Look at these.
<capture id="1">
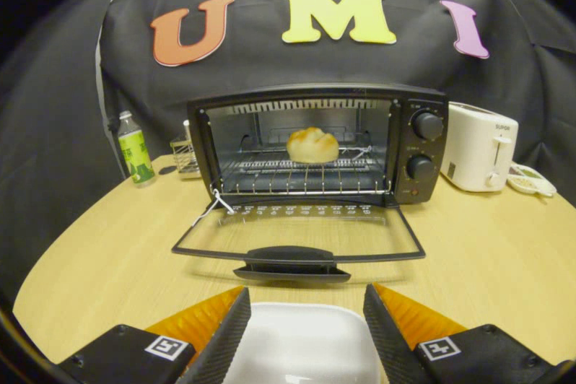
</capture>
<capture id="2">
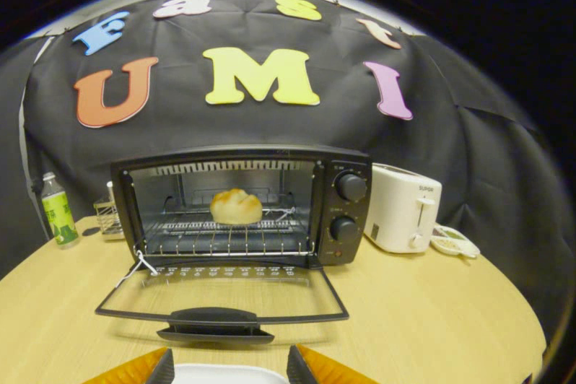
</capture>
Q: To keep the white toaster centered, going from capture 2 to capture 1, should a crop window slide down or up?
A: up
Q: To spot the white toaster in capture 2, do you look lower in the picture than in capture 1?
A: yes
